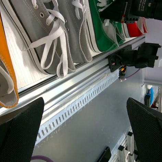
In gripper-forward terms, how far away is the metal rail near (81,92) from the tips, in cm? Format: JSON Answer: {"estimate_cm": 16.5}
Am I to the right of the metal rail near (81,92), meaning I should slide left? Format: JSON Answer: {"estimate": true}
